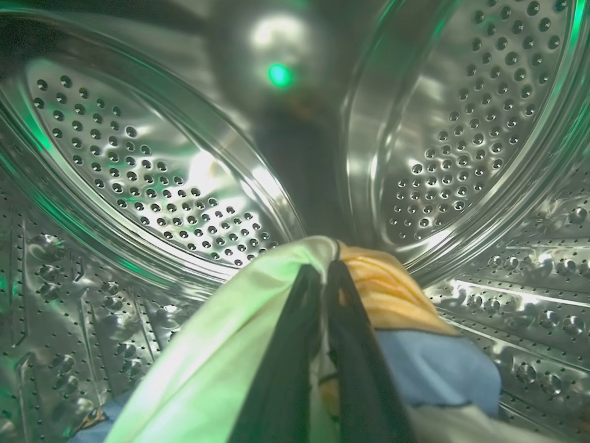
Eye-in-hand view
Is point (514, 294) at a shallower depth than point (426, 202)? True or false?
True
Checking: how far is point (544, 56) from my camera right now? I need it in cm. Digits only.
19.7
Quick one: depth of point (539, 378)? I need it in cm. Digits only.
18.4
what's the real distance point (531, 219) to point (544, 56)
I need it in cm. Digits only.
13.1
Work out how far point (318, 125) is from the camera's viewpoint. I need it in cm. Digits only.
25.2
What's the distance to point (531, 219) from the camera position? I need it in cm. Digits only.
23.7
